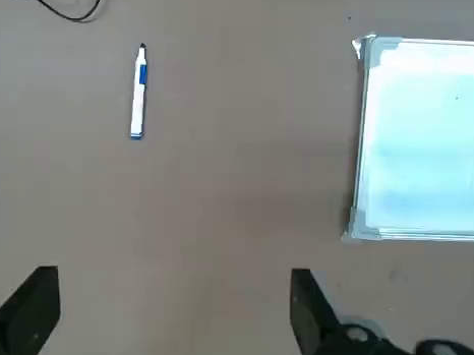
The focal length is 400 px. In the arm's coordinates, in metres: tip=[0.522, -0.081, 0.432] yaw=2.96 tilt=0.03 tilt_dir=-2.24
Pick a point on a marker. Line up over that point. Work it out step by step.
Marker: at (140, 63)
Going straight down, the gripper lands at: (193, 150)
Gap right in the image ≈ -0.075 m
Gap up in the image ≈ 0.125 m
Image right, in the arm's axes = (cos(yaw), sin(yaw)) = (cos(2.96), sin(2.96)) = (-0.984, 0.181)
Image up, in the arm's axes = (-sin(yaw), cos(yaw)) = (-0.181, -0.984)
Move = gap right × image right + gap up × image up = -0.075 × (-0.984, 0.181) + 0.125 × (-0.181, -0.984) = (0.051, -0.137) m
Goal = tip + move = (0.522, -0.081) + (0.051, -0.137) = (0.573, -0.218) m
Length of the move = √(0.051² + (-0.137)²) = 0.146 m
Already lined up (within 0.02 m)? 0.146 ≥ 0.02, so no
